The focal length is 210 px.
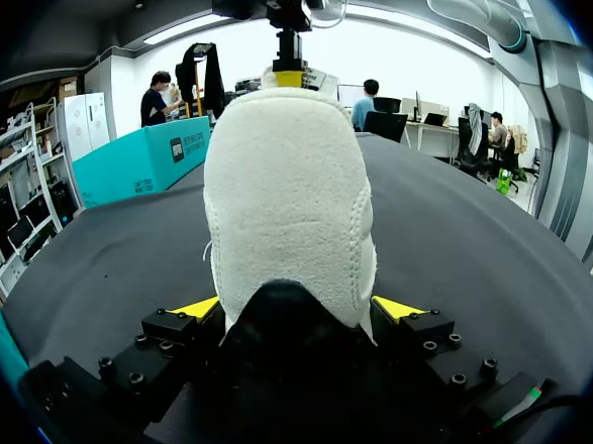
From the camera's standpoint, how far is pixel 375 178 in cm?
34.1

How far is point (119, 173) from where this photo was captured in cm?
32.8

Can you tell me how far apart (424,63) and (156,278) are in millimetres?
4135

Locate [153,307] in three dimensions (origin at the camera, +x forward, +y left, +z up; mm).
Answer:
(129, 111, -66)

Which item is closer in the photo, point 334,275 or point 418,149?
point 334,275

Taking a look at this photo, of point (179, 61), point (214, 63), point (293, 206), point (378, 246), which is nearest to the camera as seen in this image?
point (293, 206)

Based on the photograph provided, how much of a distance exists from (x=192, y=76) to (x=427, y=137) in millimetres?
3703

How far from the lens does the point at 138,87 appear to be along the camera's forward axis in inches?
90.96

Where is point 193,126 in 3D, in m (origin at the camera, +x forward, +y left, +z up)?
(0.502, 0.288, 0.265)

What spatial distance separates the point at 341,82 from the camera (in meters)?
2.574

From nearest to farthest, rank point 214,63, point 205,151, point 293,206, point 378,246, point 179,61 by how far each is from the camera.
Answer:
point 293,206 → point 378,246 → point 205,151 → point 214,63 → point 179,61

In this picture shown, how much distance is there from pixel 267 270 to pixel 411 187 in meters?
0.308

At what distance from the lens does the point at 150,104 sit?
165.6 cm

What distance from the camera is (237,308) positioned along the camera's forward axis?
0.071m

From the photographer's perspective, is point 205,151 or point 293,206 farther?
point 205,151

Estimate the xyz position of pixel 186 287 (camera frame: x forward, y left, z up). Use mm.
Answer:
(150, 89, -52)

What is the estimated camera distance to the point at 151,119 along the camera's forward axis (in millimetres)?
1800

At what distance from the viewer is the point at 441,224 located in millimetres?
201

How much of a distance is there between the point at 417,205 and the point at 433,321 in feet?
0.719

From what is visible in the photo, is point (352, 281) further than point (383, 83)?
No

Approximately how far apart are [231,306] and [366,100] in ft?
7.991

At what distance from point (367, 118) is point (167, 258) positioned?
2.118 metres

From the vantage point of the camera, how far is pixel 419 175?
349 millimetres
